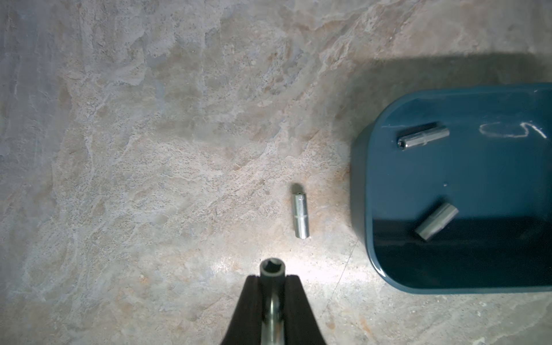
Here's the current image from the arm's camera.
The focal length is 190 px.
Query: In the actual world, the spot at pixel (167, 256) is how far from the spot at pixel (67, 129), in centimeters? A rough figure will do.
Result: 18 centimeters
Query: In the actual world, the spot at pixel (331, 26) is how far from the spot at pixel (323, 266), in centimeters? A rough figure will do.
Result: 26 centimeters
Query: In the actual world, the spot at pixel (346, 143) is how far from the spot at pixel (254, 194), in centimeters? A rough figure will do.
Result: 12 centimeters
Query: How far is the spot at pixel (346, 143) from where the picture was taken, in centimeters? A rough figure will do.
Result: Its depth is about 23 centimeters.
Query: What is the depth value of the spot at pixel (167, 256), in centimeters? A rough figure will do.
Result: The camera is 24 centimeters from the spot at pixel (167, 256).
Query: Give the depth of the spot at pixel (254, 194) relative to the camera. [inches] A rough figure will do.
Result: It's about 9 inches away.
